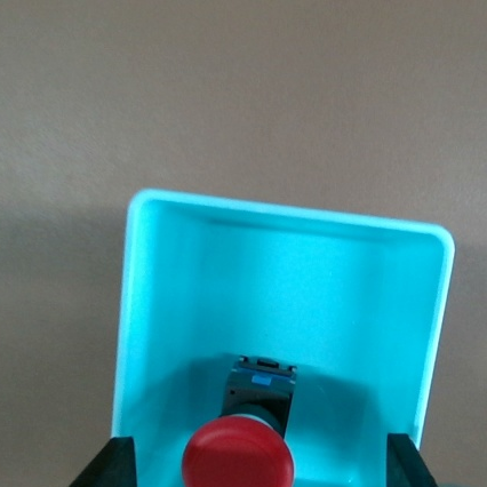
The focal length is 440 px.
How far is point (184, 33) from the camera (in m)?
0.206
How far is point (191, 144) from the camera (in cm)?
21.2
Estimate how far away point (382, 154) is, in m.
0.209
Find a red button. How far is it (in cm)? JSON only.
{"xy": [237, 460], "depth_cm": 14.5}
